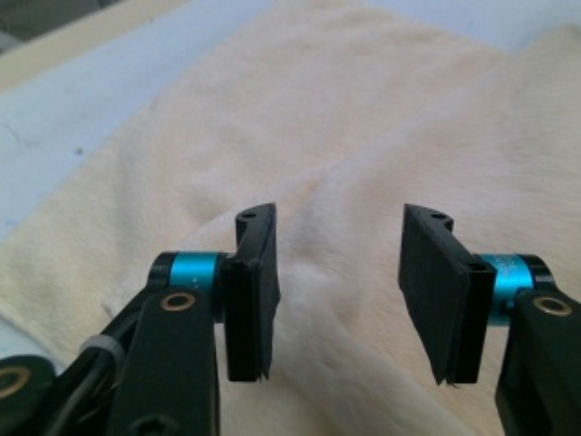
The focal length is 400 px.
Operator: How far is point [449, 255] from me, looking through this camera, in inches?
Robot: 3.1 inches
Operator: From this vantage point, how far off is point [86, 231], in inches?
Robot: 8.8 inches
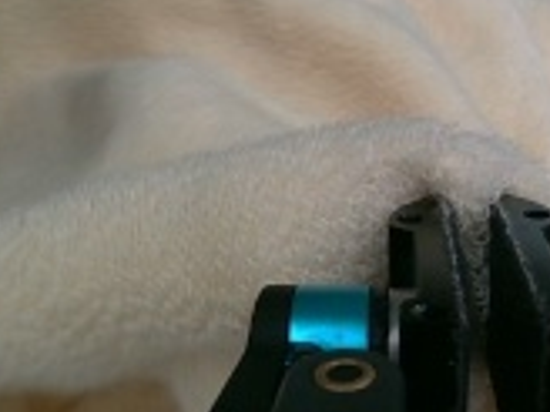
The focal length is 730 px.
Operator: How far is point [186, 262] from me, looking through this camera, in inches?
Robot: 4.8 inches
Operator: From this vantage point, how far off is point [343, 272], in inches?
Robot: 4.5 inches
